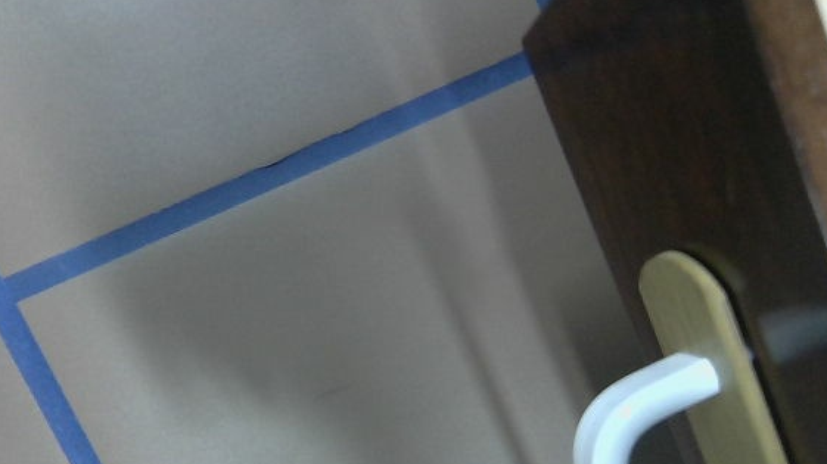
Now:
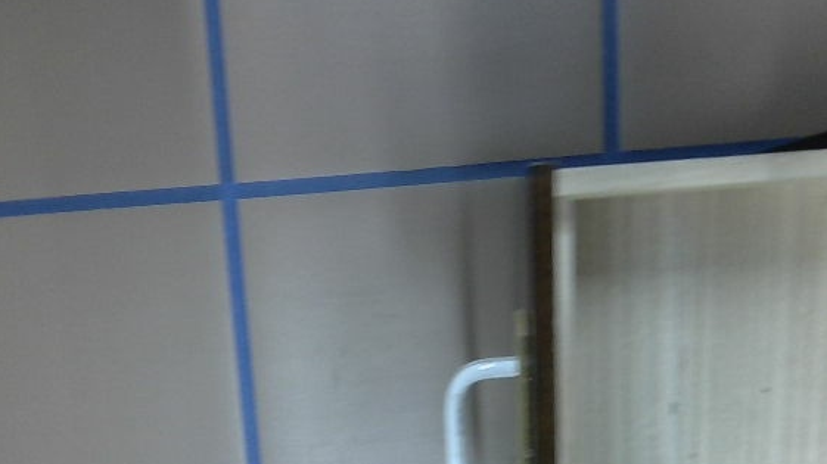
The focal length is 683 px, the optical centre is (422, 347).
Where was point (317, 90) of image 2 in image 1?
[83, 81]
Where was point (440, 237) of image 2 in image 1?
[367, 240]
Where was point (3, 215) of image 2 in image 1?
out of view
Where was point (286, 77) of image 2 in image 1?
[22, 77]
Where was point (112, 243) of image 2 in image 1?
out of view
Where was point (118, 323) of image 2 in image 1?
out of view
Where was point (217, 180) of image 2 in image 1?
out of view
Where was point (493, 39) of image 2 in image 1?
out of view
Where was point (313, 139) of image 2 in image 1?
[106, 160]
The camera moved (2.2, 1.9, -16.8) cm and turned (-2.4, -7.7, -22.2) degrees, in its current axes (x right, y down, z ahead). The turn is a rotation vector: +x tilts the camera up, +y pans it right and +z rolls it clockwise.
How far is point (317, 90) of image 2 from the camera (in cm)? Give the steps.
In image 1: (83, 81)
Lens distortion: small
With the camera's turn undone = (83, 81) rotated by (2.4, 7.7, 22.2) degrees = (308, -28)
Parallax in y = -28 - 90 = -118 px
Pixels from centre = -28 - 347 = -375 px
Depth = (focal length * move down - pixels from centre * move ahead) / parallax = (683 * 1.9 - (-375) * (-16.8)) / (-118) = (1297.7 - 6300) / (-118) = -5002.3 / (-118) = 42.4 cm
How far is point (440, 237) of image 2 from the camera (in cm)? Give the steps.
In image 1: (367, 240)
Lens distortion: small
With the camera's turn undone = (367, 240) rotated by (2.4, 7.7, 22.2) degrees = (507, 216)
Parallax in x = 507 - 440 = 67 px
Pixels from centre = 507 - 422 = 85 px
Depth = (focal length * move right - pixels from centre * move ahead) / parallax = (683 * 2.2 - 85 * (-16.8)) / 67 = (1502.6 - (-1428)) / 67 = 2930.6 / 67 = 43.7 cm
